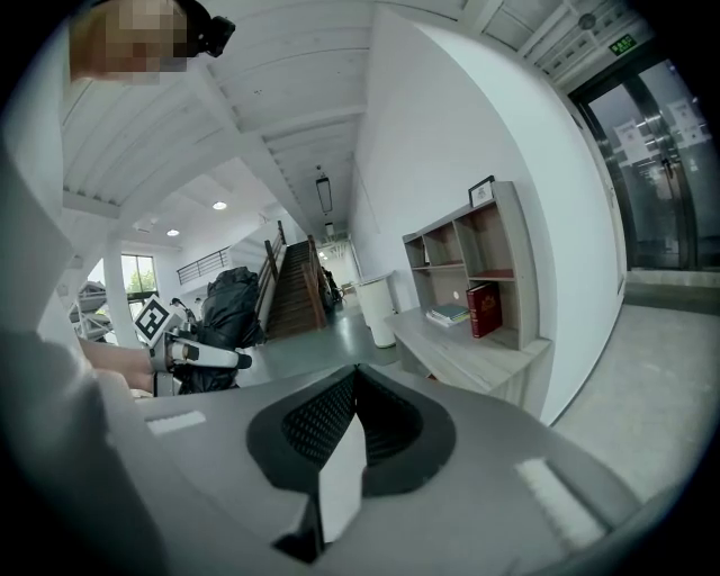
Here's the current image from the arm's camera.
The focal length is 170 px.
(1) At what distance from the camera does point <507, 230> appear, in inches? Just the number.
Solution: 19.1
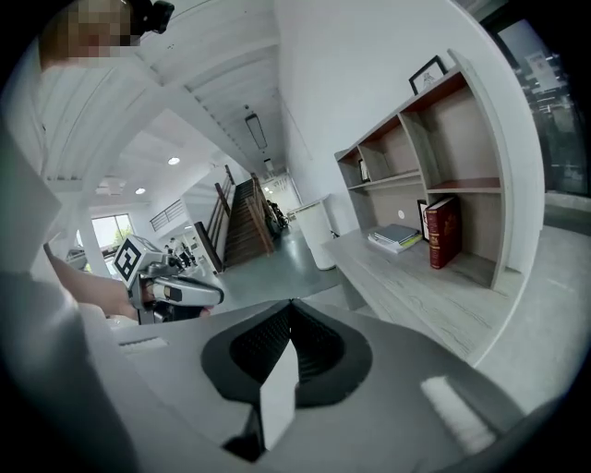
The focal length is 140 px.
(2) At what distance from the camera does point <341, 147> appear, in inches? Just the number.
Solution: 42.0
